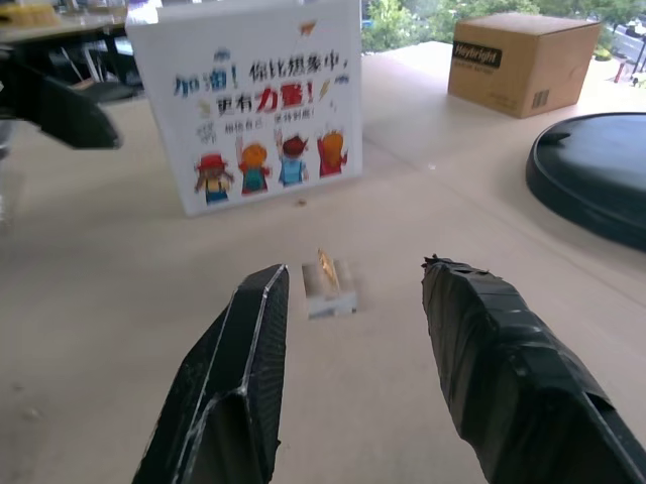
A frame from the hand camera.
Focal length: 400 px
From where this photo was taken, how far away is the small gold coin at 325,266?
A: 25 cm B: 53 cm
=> A
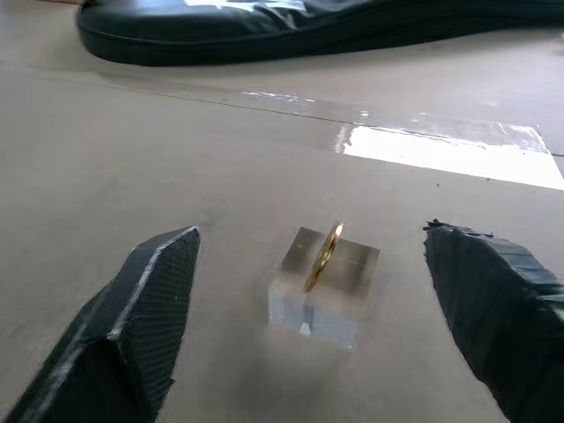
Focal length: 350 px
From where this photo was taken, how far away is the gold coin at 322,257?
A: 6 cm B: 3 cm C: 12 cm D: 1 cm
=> C
